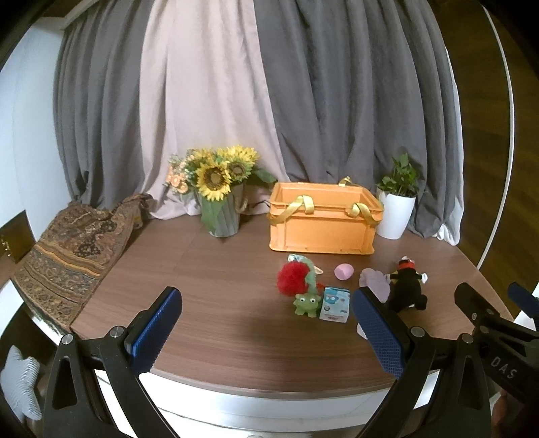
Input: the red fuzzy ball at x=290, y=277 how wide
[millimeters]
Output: 54 millimeters
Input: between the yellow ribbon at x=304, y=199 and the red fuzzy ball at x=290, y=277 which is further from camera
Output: the yellow ribbon
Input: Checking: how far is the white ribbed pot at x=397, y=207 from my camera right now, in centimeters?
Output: 53.5 centimeters
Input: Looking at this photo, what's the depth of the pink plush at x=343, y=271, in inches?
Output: 16.9 inches
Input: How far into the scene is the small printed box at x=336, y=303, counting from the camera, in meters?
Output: 0.355 meters
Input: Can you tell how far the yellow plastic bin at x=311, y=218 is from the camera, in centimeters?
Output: 49.8 centimeters
